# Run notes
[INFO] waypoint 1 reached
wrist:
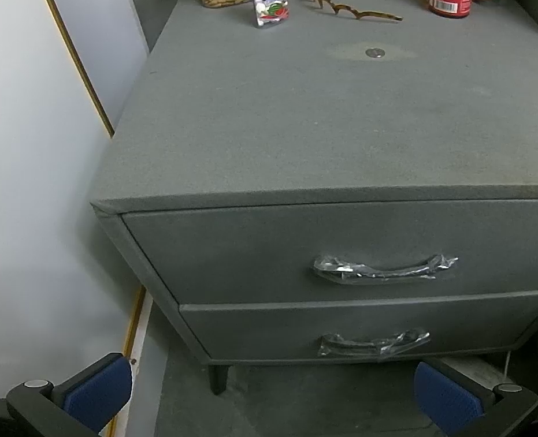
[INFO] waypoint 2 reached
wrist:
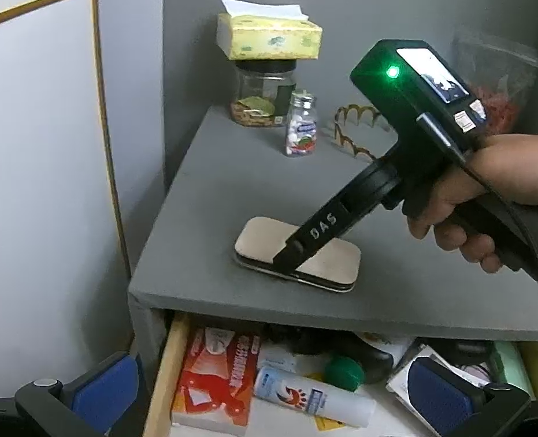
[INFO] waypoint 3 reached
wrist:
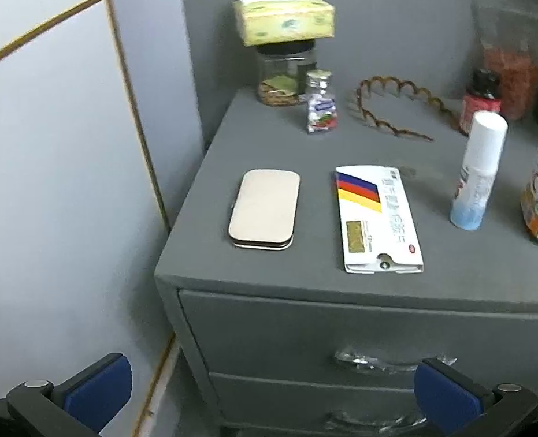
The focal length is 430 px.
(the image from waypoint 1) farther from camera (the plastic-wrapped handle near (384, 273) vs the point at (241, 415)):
the point at (241, 415)
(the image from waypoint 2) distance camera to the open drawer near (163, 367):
0.380 m
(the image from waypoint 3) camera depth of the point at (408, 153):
0.752 m
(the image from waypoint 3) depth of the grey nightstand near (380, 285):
0.542 m
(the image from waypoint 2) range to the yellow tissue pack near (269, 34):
0.547 m
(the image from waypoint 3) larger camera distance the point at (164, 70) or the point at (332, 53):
the point at (332, 53)
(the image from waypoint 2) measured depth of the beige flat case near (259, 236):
0.401 m
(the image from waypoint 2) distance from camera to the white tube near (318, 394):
0.400 m
